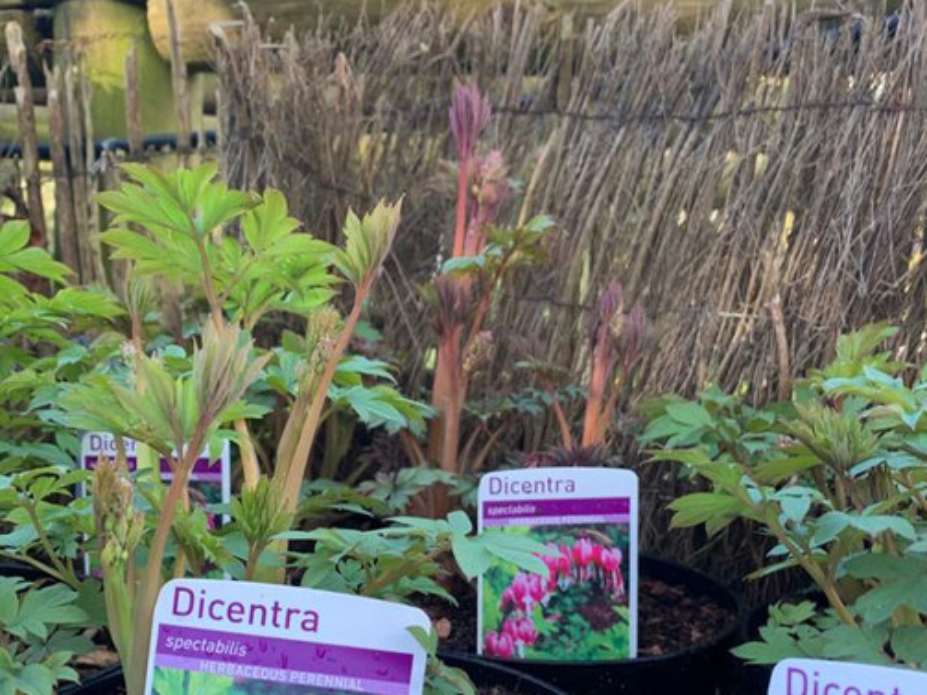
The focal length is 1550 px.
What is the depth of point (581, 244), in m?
0.911
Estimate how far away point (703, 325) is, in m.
0.858
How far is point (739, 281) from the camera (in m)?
0.855
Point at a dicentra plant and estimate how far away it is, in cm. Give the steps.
Location: (470, 297)
Opposite edges: (437, 515), (489, 102)
Apparent size = √((489 - 437)² + (515 - 102)²) = 416 px
Real size ≈ 21.4 cm
Distance = focal length · real size / apparent size = 1550 · 21.4 / 416 = 79.7 cm
